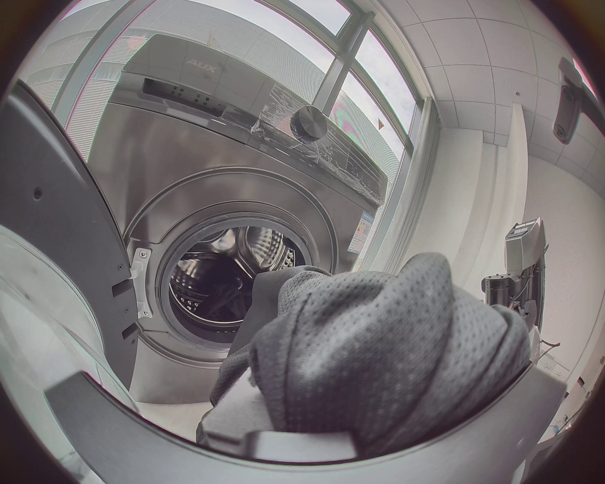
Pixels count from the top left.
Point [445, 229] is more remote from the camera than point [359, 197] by 1.41 metres.
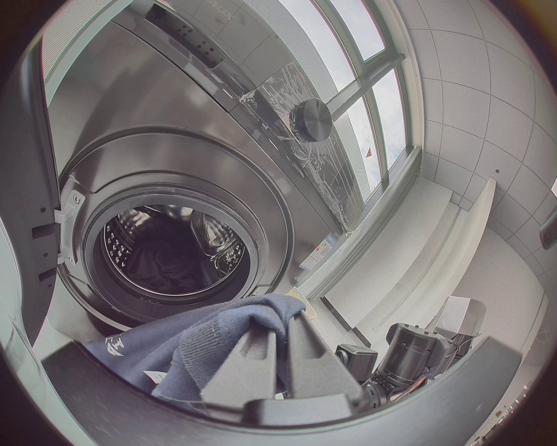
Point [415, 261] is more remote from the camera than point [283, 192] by 1.53 metres.
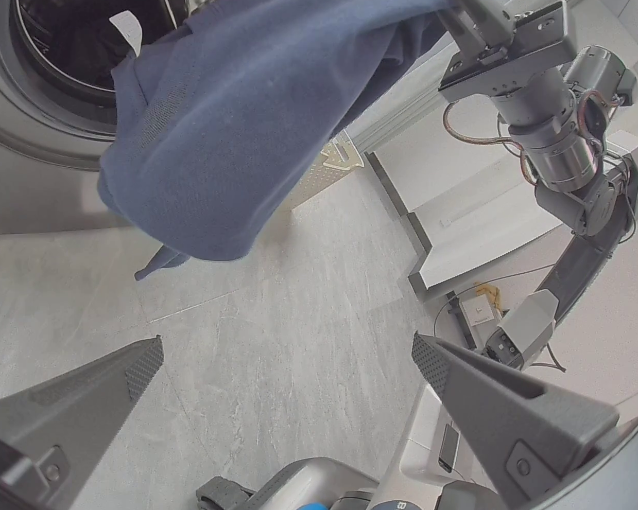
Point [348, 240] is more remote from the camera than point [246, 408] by 0.80 metres.
